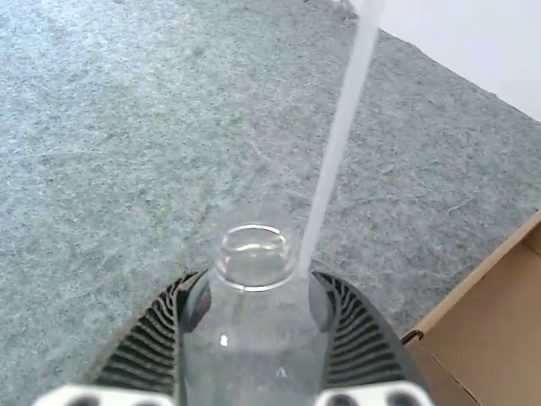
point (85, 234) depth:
0.250 meters
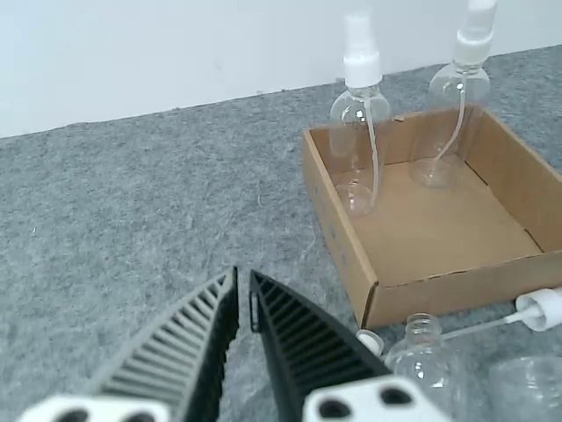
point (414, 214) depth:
0.367 meters
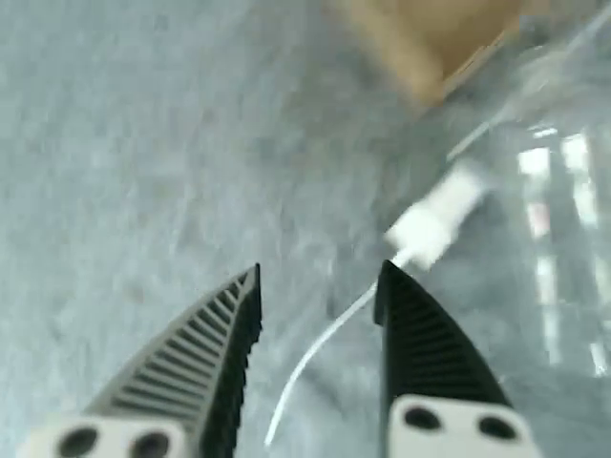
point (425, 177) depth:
0.188 meters
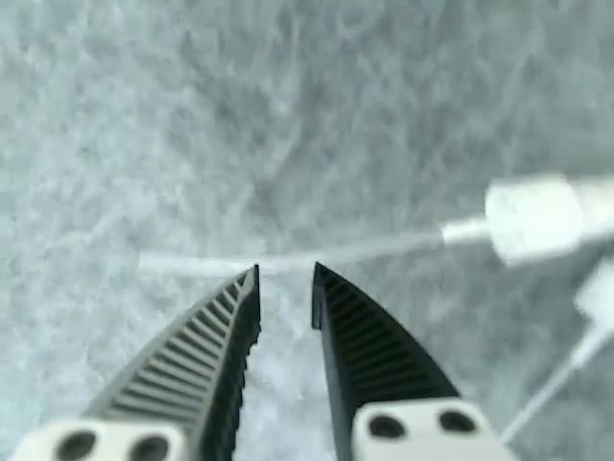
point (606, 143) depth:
0.124 meters
